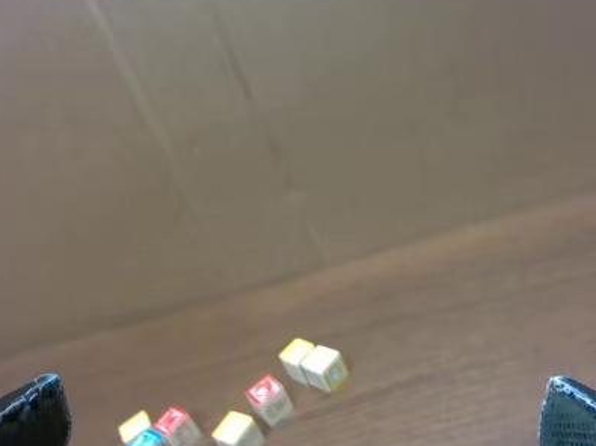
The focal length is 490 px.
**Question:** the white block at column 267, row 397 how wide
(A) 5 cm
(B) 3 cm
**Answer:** (B) 3 cm

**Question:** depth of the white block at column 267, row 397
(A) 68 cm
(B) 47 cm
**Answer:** (B) 47 cm

